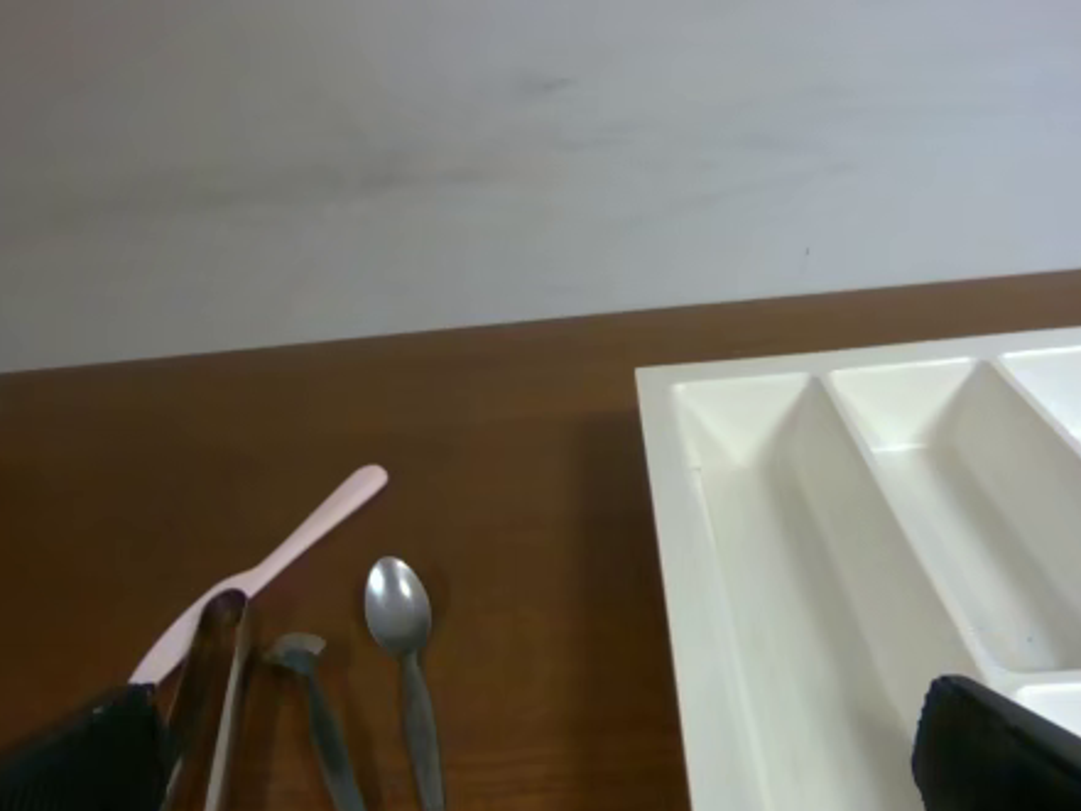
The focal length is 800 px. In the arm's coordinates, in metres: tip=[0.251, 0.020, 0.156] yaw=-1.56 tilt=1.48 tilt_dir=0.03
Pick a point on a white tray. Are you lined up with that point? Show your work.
White tray: at (932, 501)
Spot straight below the gripper: below the image
Offset right in the image ~ 0.166 m
Offset up in the image ~ 0.249 m
Image right, in the arm's axes = (cos(yaw), sin(yaw)) = (cos(-1.56), sin(-1.56)) = (0.011, -1.000)
Image up, in the arm's axes = (-sin(yaw), cos(yaw)) = (1.000, 0.011)
Move = offset right * image right + offset up * image up = 0.166 * (0.011, -1.000) + 0.249 * (1.000, 0.011) = (0.251, -0.163) m
Goal = tip + move = (0.251, 0.020) + (0.251, -0.163) = (0.502, -0.143) m
Length of the move = sqrt(0.251**2 + (-0.163)**2) = 0.299 m
Lined up (within 0.02 m)? 0.299 >= 0.02, so no
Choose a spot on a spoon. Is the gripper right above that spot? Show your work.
Spoon: at (393, 589)
Spot straight below the gripper: below the image
Offset right in the image ~ -0.082 m
Offset up in the image ~ 0.187 m
Image right, in the arm's axes = (cos(yaw), sin(yaw)) = (cos(-1.56), sin(-1.56)) = (0.011, -1.000)
Image up, in the arm's axes = (-sin(yaw), cos(yaw)) = (1.000, 0.011)
Move = offset right * image right + offset up * image up = -0.082 * (0.011, -1.000) + 0.187 * (1.000, 0.011) = (0.186, 0.084) m
Goal = tip + move = (0.251, 0.020) + (0.186, 0.084) = (0.437, 0.104) m
Length of the move = sqrt(0.186**2 + 0.084**2) = 0.204 m
Lined up (within 0.02 m)? 0.204 >= 0.02, so no
